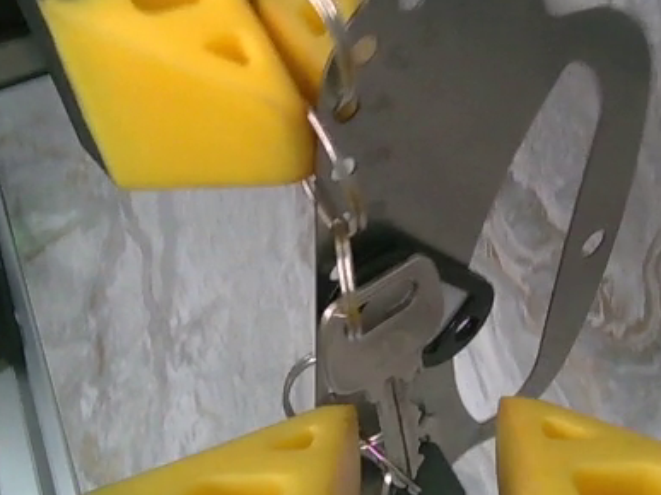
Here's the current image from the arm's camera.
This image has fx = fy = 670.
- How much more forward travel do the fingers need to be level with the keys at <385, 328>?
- 24 millimeters.
